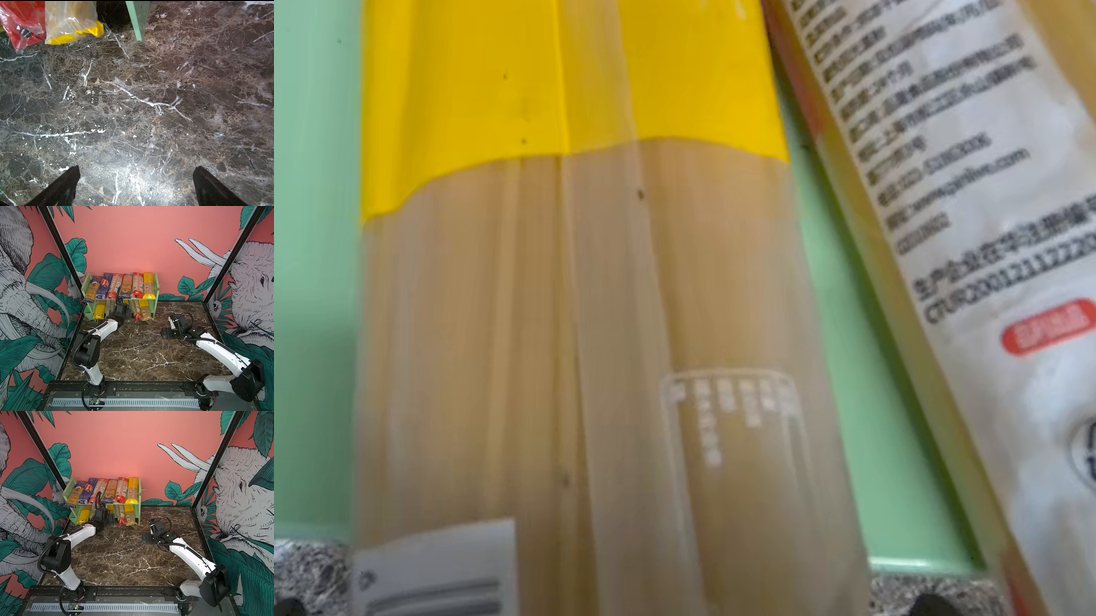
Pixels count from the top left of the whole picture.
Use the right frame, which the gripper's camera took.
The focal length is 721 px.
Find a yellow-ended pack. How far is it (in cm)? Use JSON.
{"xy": [573, 270], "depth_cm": 10.1}
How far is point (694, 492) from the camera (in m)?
0.086
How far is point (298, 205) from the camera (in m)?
0.139
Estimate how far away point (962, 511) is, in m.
0.123
